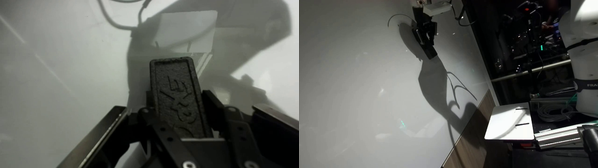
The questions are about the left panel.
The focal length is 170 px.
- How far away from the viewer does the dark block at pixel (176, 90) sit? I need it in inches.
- Looks like 6.7 inches.
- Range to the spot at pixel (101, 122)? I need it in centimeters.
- Looks like 10.8 centimeters.
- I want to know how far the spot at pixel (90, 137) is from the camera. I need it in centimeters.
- Approximately 9.4 centimeters.
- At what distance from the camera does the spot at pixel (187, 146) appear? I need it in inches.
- The camera is 3.5 inches from the spot at pixel (187, 146).
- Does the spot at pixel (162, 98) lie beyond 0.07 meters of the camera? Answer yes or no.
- yes
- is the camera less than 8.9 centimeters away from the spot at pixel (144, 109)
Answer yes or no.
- no
